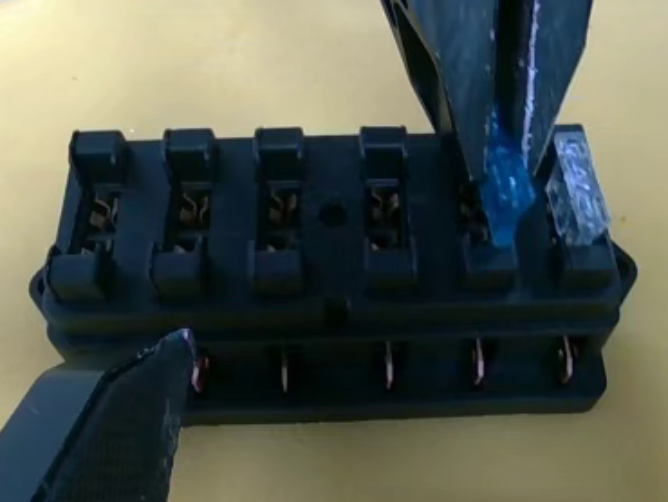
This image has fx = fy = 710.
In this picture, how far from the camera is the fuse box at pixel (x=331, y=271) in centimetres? 10.5
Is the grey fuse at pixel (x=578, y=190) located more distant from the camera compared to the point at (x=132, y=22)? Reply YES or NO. NO
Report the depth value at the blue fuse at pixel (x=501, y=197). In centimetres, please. 9.7
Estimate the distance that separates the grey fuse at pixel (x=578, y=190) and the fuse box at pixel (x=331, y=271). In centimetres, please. 3.9
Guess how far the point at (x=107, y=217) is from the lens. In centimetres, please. 11.6
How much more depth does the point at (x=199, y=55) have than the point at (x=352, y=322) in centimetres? 6.6
